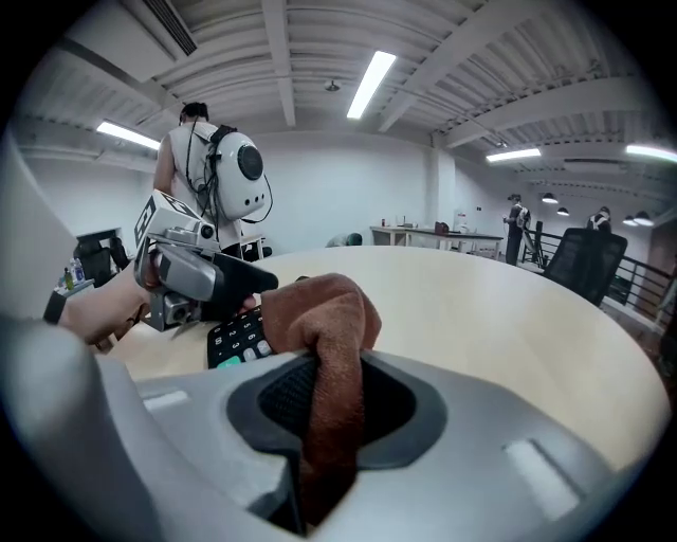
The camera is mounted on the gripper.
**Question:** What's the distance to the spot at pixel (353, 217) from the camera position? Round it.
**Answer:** 3.2 m

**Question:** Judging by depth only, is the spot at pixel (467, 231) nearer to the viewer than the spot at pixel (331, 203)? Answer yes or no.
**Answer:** yes

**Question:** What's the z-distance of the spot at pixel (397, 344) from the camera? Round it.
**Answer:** 0.2 m

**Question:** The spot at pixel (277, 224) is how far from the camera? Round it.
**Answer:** 2.9 m

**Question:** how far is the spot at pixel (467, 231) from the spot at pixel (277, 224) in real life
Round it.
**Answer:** 3.2 m

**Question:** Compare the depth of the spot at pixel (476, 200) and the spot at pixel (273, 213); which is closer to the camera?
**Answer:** the spot at pixel (273, 213)

